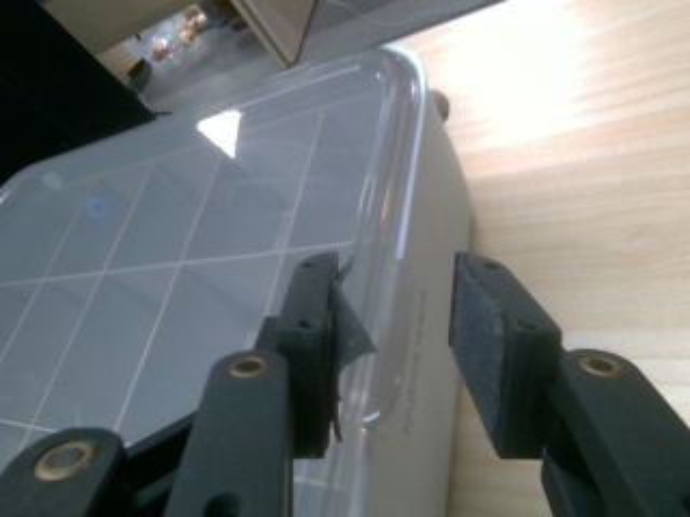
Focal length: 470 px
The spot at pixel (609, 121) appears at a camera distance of 19.8 cm.
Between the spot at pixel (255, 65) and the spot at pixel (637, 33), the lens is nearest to the spot at pixel (637, 33).
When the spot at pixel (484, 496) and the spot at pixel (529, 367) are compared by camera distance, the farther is the spot at pixel (484, 496).
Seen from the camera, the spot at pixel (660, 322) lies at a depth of 15.4 cm.
